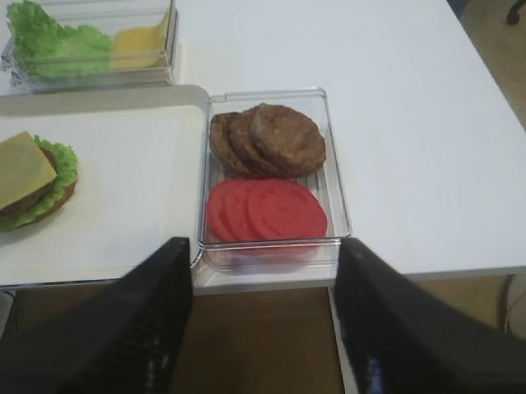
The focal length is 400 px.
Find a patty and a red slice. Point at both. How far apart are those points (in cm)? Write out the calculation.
Patty: at (283, 133), depth ≈ 42.0 cm
Red slice: at (285, 211), depth ≈ 38.6 cm
Difference in the image plane ≈ 8.0 cm
Depth difference = 42.0 − 38.6 = 3.4 cm
Total distance = √(difference in the image plane² + depth difference²) = √(8.0² + 3.4²) = 8.7 cm
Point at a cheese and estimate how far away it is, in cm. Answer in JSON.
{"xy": [26, 171], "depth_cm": 39.5}
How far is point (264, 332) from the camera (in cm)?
117.9
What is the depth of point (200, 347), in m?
1.162
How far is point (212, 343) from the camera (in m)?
1.168
